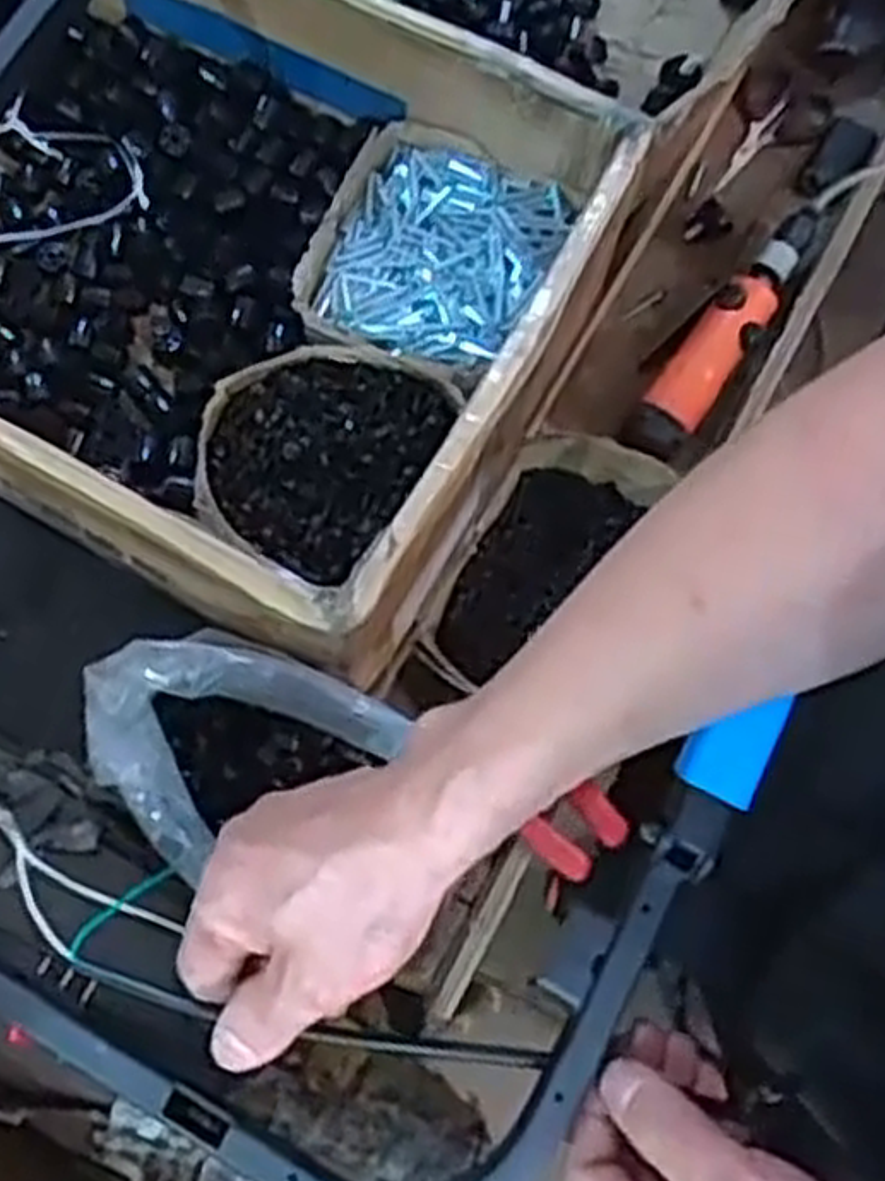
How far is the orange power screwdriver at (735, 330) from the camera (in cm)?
87.0
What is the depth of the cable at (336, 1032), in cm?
52.2
